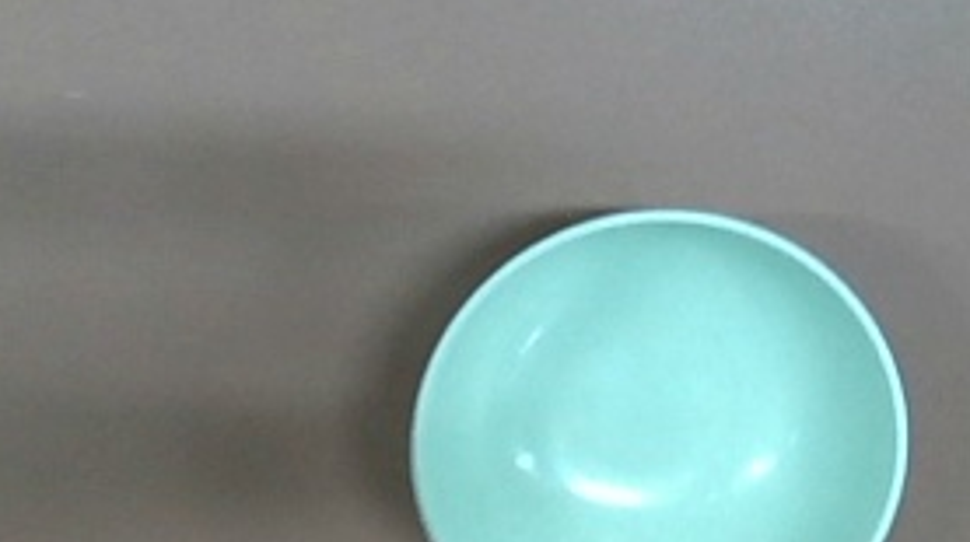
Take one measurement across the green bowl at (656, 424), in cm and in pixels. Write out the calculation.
Actual span ~ 13.8 cm
Opposite edges: (414, 445), (905, 445)
Span in pixels = 905 - 414 = 491 px
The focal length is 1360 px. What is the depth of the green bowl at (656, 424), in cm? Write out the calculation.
Distance from the camera = focal length * actual span / span in pixels = 1360 * 13.8 / 491 = 38.2 cm
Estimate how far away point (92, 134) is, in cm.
40.2
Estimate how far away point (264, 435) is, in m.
0.424
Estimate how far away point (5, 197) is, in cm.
40.6
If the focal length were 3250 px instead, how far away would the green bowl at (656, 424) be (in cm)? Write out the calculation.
Distance from the camera = focal length * actual span / span in pixels = 3250 * 13.8 / 491 = 91.3 cm
